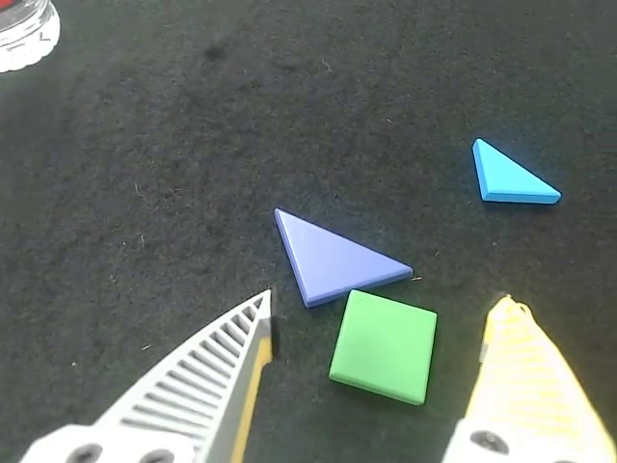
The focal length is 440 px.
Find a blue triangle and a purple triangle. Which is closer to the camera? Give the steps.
Blue triangle: pixel (505, 176), depth ≈ 20.6 cm
Purple triangle: pixel (333, 259), depth ≈ 18.3 cm
Comparison: 18.3 < 20.6
Answer: purple triangle
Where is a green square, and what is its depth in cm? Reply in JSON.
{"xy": [384, 347], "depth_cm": 16.3}
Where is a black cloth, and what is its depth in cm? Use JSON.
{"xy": [146, 115], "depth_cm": 23.4}
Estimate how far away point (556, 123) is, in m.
0.235
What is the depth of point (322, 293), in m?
0.176
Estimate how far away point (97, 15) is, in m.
0.275
